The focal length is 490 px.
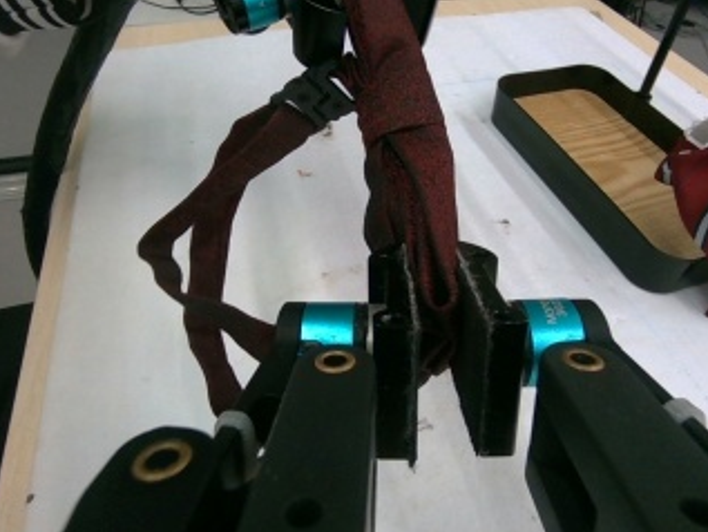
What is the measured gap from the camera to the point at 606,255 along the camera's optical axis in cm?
28.4

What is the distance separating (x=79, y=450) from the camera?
0.695 feet

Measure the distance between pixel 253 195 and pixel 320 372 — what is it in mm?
267

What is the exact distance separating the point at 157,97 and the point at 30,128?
1.199 meters

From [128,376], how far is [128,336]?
0.023 meters

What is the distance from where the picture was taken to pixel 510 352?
0.078m

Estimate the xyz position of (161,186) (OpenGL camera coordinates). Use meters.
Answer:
(-0.126, 0.052, -0.324)

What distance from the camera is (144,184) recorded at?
326mm

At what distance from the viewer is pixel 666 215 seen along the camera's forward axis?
294 mm

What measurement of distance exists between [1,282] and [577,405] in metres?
1.254

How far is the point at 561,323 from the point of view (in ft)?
0.256

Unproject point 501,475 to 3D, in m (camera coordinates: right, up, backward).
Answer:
(0.062, -0.088, -0.202)

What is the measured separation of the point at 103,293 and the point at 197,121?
16.5 cm

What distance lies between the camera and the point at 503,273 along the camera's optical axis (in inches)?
10.80

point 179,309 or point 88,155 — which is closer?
point 179,309

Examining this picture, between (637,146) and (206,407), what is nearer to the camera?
(206,407)

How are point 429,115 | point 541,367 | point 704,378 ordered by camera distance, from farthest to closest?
point 704,378, point 429,115, point 541,367

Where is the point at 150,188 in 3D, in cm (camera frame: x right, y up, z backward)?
(-13.2, 5.0, -32.2)

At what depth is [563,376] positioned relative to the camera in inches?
2.51

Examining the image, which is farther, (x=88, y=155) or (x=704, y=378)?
(x=88, y=155)

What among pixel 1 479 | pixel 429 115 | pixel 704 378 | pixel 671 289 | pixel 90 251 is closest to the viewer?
pixel 429 115

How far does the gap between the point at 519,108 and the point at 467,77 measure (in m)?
0.105

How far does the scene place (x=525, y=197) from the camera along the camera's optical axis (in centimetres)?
31.7
